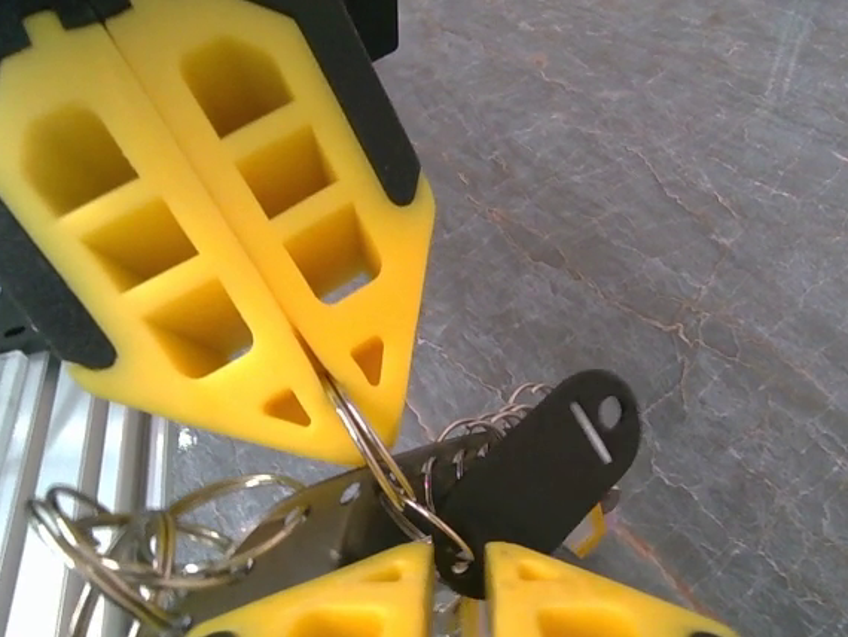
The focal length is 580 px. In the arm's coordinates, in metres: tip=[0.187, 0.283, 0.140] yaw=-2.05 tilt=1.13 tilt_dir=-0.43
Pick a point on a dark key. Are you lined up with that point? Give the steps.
Dark key: at (552, 462)
Going straight down, the gripper lands at: (466, 578)
Offset right in the image ≈ 0.015 m
Offset up in the image ≈ 0.018 m
Image right, in the arm's axes = (cos(yaw), sin(yaw)) = (cos(-2.05), sin(-2.05)) = (-0.461, -0.887)
Image up, in the arm's axes = (-sin(yaw), cos(yaw)) = (0.887, -0.461)
Move = offset right × image right + offset up × image up = 0.015 × (-0.461, -0.887) + 0.018 × (0.887, -0.461) = (0.009, -0.022) m
Target = tip + move = (0.187, 0.283) + (0.009, -0.022) = (0.196, 0.261) m
Distance to move = √(0.009² + (-0.022)²) = 0.024 m
Lined up (within 0.02 m)? 0.024 ≥ 0.02, so no
